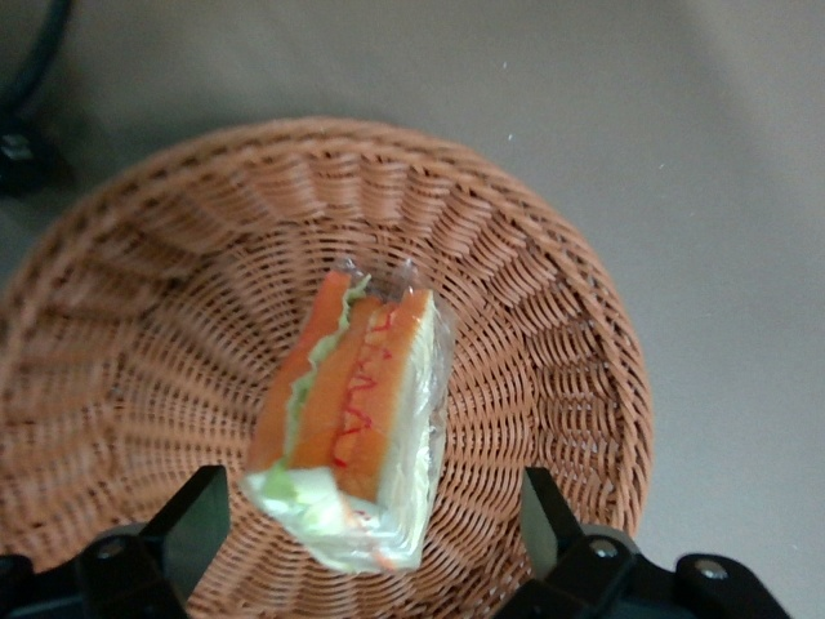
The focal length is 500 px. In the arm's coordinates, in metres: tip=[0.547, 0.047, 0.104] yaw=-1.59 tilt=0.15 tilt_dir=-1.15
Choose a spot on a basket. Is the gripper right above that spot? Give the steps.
Basket: pixel (152, 312)
Where the gripper would land: (378, 476)
Error right in the image ≈ -0.100 m
Error up in the image ≈ 0.048 m
Image right, in the arm's axes = (cos(yaw), sin(yaw)) = (cos(-1.59), sin(-1.59)) = (-0.019, -1.000)
Image up, in the arm's axes = (-sin(yaw), cos(yaw)) = (1.000, -0.019)
Move = error right × image right + error up × image up = -0.100 × (-0.019, -1.000) + 0.048 × (1.000, -0.019) = (0.050, 0.099) m
Target = tip + move = (0.547, 0.047) + (0.050, 0.099) = (0.597, 0.146) m
Distance to move = √(0.050² + 0.099²) = 0.111 m
Lined up (within 0.02 m)? 0.111 ≥ 0.02, so no
